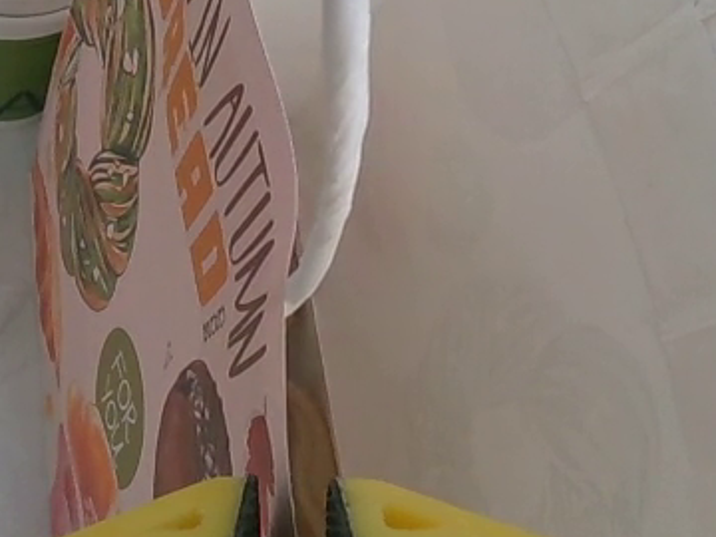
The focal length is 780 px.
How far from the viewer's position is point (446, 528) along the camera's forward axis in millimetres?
79

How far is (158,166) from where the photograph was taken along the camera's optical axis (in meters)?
0.15

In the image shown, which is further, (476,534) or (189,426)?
(189,426)

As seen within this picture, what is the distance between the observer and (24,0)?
25.3 centimetres

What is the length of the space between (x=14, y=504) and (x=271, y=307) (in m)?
0.26

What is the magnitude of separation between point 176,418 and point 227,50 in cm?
6.5

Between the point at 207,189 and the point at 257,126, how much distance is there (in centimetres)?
2.1

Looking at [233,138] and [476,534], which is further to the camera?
[233,138]

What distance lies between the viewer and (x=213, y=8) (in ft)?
0.40

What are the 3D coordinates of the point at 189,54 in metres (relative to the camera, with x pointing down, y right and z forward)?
(-0.037, -0.029, 0.133)

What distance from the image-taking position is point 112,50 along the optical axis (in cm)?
17.9

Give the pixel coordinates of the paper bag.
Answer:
(557, 239)

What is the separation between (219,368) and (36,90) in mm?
256

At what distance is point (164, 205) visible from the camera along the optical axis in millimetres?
145

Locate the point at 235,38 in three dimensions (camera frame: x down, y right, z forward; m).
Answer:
(-0.035, -0.018, 0.115)

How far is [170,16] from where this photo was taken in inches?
5.60

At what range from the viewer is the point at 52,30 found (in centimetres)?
27.7
